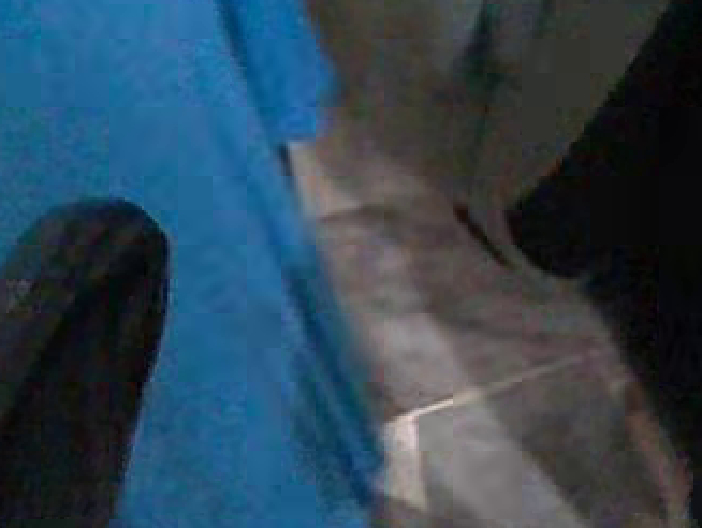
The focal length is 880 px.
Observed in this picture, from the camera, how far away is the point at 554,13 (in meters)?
0.760

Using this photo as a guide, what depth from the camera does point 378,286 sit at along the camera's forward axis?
1035mm

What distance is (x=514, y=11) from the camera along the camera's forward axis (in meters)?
0.774

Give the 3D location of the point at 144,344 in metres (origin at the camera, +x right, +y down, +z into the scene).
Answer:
(-0.023, 0.009, 0.097)

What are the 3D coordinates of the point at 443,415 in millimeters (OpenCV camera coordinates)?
(97, 157, 920)

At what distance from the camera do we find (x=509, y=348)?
39.04 inches

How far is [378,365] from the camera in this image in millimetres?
953

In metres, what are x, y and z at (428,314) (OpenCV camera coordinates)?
(0.090, 0.057, 1.011)

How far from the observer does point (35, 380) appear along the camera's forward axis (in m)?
0.069

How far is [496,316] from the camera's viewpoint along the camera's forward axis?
1.023 metres

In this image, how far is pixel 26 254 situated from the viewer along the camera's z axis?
0.266 ft

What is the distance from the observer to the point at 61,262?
0.080 m
